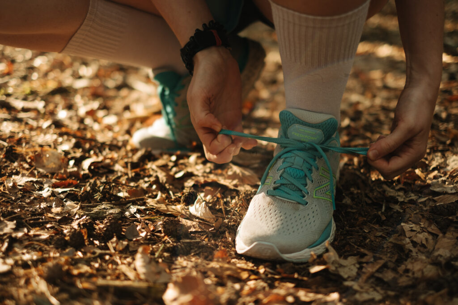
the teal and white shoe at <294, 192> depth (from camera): 48.1 centimetres
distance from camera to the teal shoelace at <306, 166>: 49.8 centimetres
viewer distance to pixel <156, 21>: 62.0 centimetres
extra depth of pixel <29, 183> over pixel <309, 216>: 7.2 centimetres
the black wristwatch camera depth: 50.7 centimetres
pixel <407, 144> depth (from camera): 46.9 centimetres
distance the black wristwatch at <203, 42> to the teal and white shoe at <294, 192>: 20.1 centimetres
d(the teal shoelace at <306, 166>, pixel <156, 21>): 30.2 centimetres
